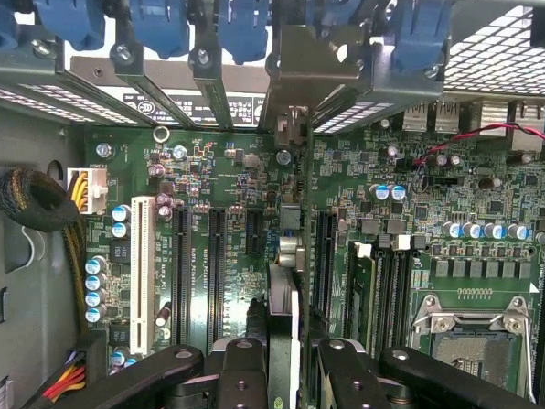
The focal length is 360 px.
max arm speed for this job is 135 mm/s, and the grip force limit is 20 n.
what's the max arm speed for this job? the max arm speed is 135 mm/s.
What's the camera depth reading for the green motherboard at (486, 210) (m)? Maybe 0.216 metres.
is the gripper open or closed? mostly closed
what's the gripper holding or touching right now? a thin upright card or bracket
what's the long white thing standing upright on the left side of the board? it's a white expansion slot on the motherboard.
